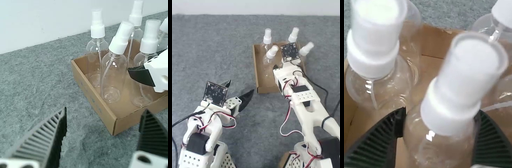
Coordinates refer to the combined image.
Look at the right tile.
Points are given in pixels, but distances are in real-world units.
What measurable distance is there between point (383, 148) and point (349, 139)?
121 millimetres

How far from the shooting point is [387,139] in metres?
0.106

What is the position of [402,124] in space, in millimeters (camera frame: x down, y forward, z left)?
(26, 121, 17)

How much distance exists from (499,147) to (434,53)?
180mm

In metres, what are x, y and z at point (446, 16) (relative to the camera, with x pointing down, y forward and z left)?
(-0.115, 0.316, -0.031)

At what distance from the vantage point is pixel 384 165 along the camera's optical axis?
90 mm

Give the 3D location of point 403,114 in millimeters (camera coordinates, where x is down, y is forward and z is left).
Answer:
(20, 127, 17)

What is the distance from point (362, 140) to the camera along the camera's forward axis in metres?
0.103

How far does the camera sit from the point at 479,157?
0.269 ft

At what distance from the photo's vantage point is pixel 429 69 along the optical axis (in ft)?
0.810

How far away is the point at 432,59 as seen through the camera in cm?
25.4

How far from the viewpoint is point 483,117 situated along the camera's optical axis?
108 mm

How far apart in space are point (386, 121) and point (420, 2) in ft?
0.873

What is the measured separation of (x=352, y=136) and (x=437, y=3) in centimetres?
25.3

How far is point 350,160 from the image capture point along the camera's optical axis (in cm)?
8.8

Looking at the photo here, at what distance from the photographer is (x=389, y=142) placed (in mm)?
105

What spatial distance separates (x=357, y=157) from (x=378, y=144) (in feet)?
0.042

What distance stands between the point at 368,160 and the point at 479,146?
5.3 centimetres
